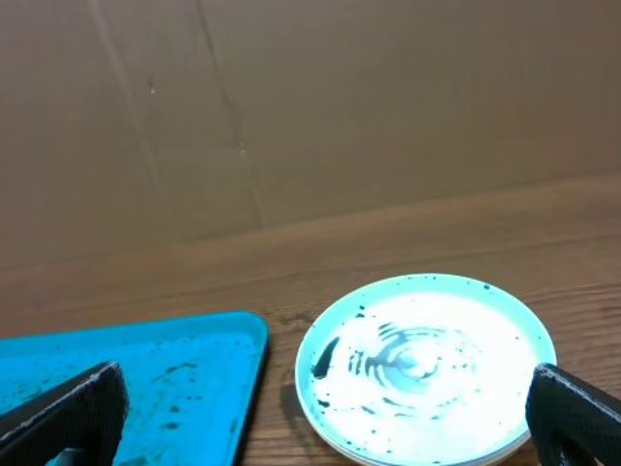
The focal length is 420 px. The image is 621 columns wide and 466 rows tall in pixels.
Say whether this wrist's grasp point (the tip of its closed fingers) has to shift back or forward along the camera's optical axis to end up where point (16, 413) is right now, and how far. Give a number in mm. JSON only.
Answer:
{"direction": "back", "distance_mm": 25}

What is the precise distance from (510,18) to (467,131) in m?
0.135

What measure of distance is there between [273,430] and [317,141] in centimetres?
37.9

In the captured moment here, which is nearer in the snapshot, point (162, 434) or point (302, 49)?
point (162, 434)

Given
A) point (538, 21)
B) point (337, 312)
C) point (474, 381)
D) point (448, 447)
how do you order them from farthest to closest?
point (538, 21) > point (337, 312) > point (474, 381) > point (448, 447)

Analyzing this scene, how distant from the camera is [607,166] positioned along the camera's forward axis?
1.763ft

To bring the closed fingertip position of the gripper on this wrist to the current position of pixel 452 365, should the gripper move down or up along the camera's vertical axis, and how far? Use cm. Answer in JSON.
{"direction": "down", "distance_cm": 6.7}

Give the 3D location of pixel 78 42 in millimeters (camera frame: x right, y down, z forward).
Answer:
(-301, -248, 549)

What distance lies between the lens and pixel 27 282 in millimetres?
665

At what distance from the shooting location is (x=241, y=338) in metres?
0.409

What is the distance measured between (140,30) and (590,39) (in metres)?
0.543

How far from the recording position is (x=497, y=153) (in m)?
0.547

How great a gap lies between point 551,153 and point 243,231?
44.6cm

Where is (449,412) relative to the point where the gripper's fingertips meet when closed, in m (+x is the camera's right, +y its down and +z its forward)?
(0.092, 0.088, 0.188)

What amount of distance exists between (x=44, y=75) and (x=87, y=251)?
0.277 m

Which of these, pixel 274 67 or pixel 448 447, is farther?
pixel 274 67

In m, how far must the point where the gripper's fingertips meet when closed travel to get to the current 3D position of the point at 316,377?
0.248

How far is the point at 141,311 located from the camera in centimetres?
50.7

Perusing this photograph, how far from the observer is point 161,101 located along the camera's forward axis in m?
0.575

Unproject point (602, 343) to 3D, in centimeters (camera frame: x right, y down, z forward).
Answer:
(21.9, 8.3, 30.5)

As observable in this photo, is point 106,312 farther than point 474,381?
Yes

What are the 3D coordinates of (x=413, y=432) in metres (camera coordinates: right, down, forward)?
(0.069, 0.133, 0.276)

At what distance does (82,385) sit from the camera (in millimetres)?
81

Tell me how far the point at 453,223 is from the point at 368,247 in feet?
0.368

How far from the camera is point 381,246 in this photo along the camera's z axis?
1.673 feet

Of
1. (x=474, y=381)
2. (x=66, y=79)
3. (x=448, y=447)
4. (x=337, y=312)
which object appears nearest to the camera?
(x=448, y=447)

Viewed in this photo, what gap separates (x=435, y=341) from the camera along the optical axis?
0.340 meters
